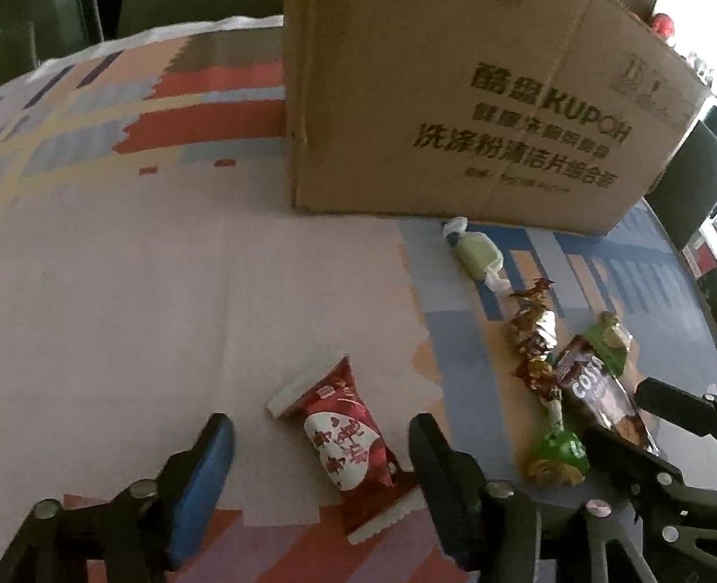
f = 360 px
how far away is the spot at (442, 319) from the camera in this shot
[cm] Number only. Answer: 16
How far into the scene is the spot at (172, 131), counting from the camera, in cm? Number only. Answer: 21
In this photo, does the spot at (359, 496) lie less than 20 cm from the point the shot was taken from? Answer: Yes
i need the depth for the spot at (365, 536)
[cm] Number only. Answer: 10
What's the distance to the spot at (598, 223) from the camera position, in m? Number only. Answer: 0.21
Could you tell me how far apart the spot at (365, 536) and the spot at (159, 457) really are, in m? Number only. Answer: 0.08
